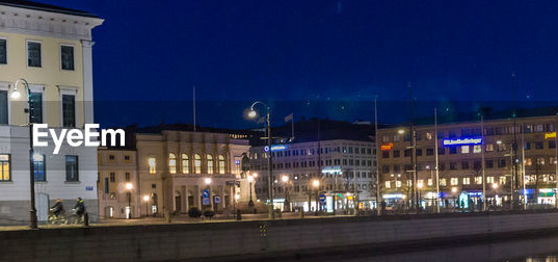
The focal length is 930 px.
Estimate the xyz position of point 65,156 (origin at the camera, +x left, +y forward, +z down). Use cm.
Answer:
(1438, 6184, 172)

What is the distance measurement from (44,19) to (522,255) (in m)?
40.0

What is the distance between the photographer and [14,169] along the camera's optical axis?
5897 cm

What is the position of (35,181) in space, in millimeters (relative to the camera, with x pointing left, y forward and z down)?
(16091, 60482, 3338)

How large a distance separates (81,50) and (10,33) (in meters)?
5.58

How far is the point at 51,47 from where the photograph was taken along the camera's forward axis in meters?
61.6

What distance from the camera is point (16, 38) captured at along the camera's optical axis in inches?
2355

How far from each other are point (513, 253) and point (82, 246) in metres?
40.2

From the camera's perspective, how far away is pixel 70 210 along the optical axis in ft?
201

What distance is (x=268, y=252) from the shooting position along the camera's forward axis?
60612 mm

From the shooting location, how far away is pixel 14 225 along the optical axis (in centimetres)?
5766

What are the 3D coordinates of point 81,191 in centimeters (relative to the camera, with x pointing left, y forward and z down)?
(1343, 6237, 414)

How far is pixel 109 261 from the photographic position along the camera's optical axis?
1947 inches

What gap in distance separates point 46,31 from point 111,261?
19.2 metres

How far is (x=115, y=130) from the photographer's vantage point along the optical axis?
72.7m

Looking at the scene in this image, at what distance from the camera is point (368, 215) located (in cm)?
7534

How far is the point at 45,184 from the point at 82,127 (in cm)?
504
